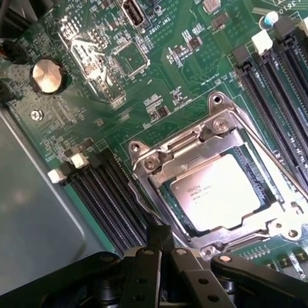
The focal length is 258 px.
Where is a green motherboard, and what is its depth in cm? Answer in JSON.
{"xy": [146, 73], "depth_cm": 14.9}
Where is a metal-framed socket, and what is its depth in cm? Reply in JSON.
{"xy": [218, 184], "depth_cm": 15.0}
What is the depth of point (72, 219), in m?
0.181
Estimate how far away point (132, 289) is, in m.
0.079
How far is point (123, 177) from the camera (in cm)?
16.8
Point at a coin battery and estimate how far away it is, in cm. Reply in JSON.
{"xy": [47, 76], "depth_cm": 15.7}
